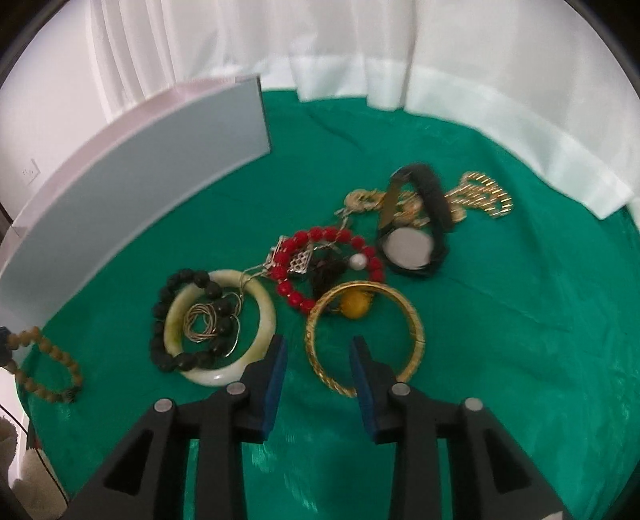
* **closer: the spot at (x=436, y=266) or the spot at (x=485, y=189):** The spot at (x=436, y=266)
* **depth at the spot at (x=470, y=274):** 0.148 metres
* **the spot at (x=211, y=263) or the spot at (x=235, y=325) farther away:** The spot at (x=211, y=263)
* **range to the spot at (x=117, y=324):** 0.144 metres
